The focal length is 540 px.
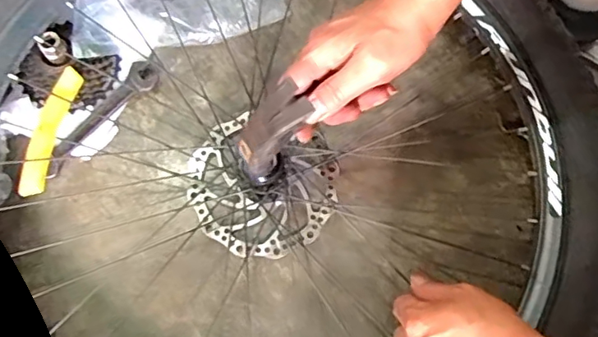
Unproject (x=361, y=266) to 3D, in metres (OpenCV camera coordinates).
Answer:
(0.063, 0.099, 0.544)

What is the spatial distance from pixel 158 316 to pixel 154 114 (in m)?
0.21

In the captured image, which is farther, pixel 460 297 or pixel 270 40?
pixel 270 40

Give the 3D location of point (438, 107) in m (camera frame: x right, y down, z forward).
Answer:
(0.152, -0.067, 0.589)

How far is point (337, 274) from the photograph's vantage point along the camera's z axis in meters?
0.54

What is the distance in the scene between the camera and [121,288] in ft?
1.74

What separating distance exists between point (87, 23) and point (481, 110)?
426mm

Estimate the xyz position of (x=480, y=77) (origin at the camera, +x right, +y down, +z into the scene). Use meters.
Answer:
(0.200, -0.100, 0.597)

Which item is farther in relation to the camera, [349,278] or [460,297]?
[349,278]

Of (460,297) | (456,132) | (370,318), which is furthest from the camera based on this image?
(456,132)

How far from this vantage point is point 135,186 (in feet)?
1.82

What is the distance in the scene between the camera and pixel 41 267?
1.765ft

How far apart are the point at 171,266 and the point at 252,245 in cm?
8.3

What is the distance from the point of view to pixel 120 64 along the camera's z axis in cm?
58.3

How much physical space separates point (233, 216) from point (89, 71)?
0.695ft

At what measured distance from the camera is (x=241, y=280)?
20.89 inches

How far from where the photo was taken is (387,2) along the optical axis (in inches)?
15.50

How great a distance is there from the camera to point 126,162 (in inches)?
22.19

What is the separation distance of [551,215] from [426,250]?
12.0cm

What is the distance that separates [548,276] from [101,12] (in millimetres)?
504

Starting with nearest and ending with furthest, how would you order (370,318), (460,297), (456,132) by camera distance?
(460,297) → (370,318) → (456,132)

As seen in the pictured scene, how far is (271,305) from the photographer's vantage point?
0.53 metres
